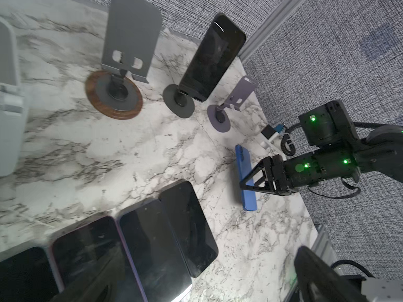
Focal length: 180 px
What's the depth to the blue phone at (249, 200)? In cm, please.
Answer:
approx. 39.6 centimetres
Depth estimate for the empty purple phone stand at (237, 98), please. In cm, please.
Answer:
approx. 44.9 centimetres
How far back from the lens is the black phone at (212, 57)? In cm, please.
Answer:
approx. 33.5 centimetres
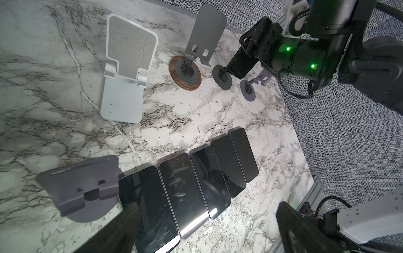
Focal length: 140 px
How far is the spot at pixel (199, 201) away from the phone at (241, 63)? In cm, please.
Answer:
approx. 35.1 centimetres
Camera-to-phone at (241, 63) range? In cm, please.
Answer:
approx. 39.9 centimetres
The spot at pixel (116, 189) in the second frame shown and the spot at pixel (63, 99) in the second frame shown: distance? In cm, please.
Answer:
approx. 16.6 centimetres
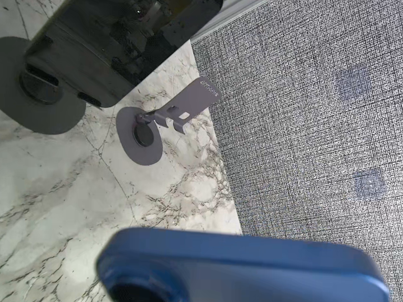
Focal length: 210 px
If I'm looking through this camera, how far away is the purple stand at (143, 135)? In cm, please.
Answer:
approx. 32.7 centimetres
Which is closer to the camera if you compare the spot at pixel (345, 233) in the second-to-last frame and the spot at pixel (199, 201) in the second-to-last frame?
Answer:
the spot at pixel (199, 201) in the second-to-last frame
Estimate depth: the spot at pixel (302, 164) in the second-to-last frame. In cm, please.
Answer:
approx. 64.0 centimetres
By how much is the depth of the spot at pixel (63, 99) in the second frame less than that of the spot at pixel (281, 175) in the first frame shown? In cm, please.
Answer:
10.4 centimetres
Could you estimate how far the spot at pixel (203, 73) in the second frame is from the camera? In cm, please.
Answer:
approx. 42.8 centimetres
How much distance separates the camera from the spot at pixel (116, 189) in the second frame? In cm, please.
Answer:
approx. 19.1 centimetres
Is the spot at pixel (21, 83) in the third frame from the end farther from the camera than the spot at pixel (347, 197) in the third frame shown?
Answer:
nope
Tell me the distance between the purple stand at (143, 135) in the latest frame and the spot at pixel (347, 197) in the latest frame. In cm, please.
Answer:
approx. 50.7 centimetres
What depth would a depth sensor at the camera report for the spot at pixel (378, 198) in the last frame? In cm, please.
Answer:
approx. 46.4 centimetres
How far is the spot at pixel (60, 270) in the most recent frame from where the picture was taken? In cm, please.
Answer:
approx. 19.9 centimetres
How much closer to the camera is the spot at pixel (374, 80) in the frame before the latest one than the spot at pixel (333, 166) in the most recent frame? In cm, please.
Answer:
32.0 centimetres
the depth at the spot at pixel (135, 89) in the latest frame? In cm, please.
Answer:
approx. 35.3 centimetres
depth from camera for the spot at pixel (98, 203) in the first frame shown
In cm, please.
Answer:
approx. 25.6 centimetres
